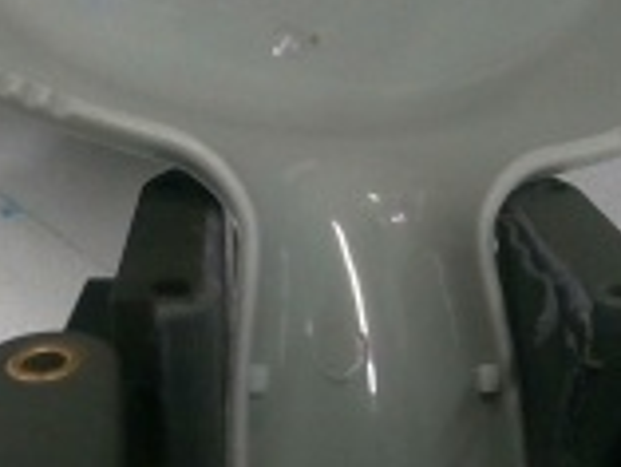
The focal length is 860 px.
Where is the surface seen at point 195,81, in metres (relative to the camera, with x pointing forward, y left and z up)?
(0.122, 0.016, 0.021)

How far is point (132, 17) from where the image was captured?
0.405 feet

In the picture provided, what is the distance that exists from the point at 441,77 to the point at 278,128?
30 millimetres

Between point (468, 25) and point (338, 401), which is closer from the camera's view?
point (338, 401)

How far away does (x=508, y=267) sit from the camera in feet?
0.29

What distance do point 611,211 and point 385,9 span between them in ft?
0.16

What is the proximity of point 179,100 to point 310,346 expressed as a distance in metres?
0.05

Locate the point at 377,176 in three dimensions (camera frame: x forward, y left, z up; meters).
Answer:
(0.098, -0.007, 0.006)

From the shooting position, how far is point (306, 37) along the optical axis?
0.13 metres

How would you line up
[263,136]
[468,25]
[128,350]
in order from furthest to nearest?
[468,25] > [263,136] > [128,350]

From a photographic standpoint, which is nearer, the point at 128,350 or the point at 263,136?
the point at 128,350

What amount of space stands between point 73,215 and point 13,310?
1.6 centimetres

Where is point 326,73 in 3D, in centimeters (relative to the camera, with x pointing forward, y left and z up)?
(12.8, -0.2, 2.3)

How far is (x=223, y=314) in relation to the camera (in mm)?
82

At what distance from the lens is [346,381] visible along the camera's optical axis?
0.282ft

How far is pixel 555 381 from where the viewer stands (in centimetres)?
8.0

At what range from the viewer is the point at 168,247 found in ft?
0.28

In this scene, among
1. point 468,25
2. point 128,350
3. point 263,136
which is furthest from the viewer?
point 468,25

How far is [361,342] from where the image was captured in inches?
3.45

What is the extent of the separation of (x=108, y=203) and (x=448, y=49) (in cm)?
5.6

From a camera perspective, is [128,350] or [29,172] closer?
[128,350]

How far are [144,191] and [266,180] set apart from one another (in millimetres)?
14

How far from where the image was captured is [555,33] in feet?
0.46
